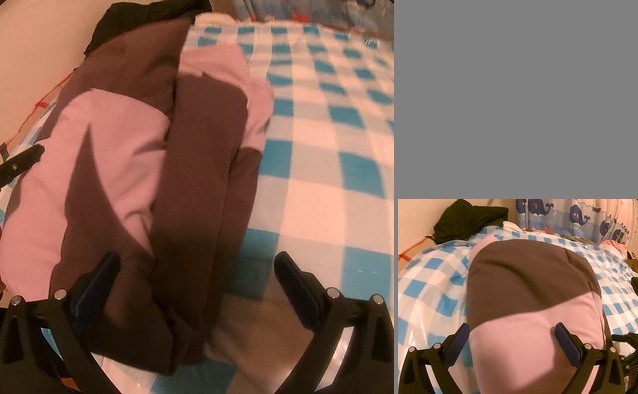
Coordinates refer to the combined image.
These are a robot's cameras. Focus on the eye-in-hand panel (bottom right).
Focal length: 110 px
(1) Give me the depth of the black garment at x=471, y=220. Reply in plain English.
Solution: Close to 0.473 m.
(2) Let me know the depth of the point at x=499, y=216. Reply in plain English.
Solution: I'd estimate 0.596 m.
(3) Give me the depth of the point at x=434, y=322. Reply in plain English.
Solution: 0.170 m.
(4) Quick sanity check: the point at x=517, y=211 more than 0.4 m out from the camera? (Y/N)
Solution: Y
